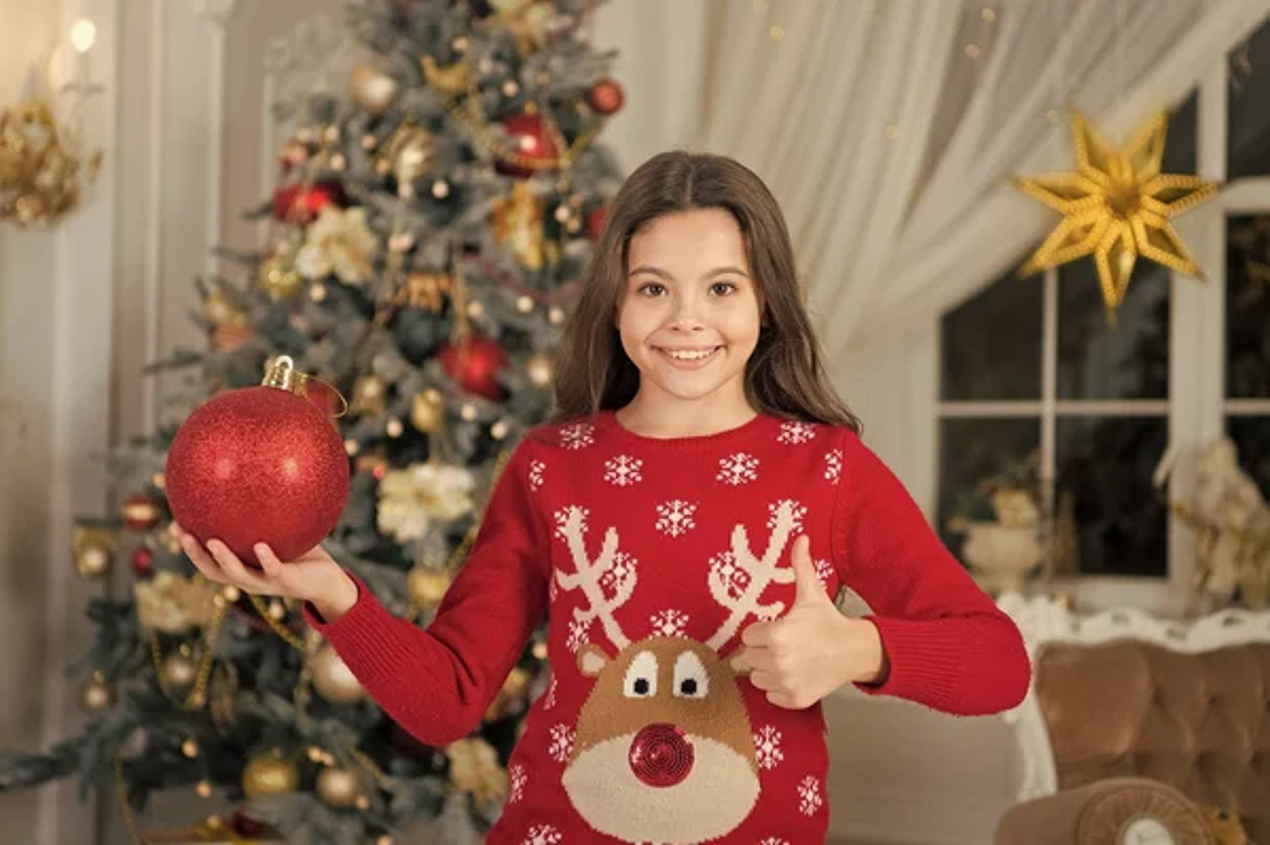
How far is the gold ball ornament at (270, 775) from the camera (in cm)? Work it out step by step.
Endpoints: (241, 777), (300, 777)
True span ~ 14.4 cm
Span in the image = 300 - 241 = 59 px
Focal length ~ 1650 px
Distance = focal length * true span / span in the image = 1650 * 14.4 / 59 = 402.7 cm
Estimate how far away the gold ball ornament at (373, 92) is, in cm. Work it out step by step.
Endpoints: (374, 66), (374, 113)
True span ~ 12.0 cm
Span in the image = 113 - 66 = 47 px
Distance = focal length * true span / span in the image = 1650 * 12.0 / 47 = 421.3 cm
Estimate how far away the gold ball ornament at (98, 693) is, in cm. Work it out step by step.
Endpoints: (96, 670), (96, 711)
True span ~ 11.4 cm
Span in the image = 711 - 670 = 41 px
Distance = focal length * true span / span in the image = 1650 * 11.4 / 41 = 458.8 cm
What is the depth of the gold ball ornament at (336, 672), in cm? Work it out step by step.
Endpoints: (316, 648), (358, 701)
True span ~ 16.1 cm
Span in the image = sqrt((358 - 316)**2 + (701 - 648)**2) = 68 px
Distance = focal length * true span / span in the image = 1650 * 16.1 / 68 = 390.7 cm
